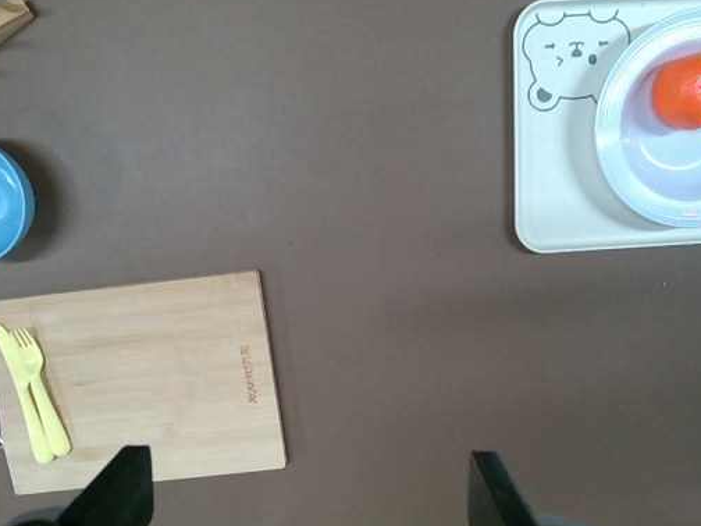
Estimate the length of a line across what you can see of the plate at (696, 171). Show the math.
True size ~ 22.7 cm
Edges: (690, 10), (690, 226)
Apparent size = 226 - 10 = 216 px
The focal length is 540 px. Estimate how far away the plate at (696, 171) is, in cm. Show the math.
Depth = focal length * true size / apparent size = 540 * 22.7 / 216 = 56.8 cm
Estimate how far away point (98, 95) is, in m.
0.57
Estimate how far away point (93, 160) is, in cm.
58.5
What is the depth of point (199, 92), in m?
0.57
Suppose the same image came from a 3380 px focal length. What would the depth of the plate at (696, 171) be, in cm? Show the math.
Depth = focal length * true size / apparent size = 3380 * 22.7 / 216 = 355.2 cm
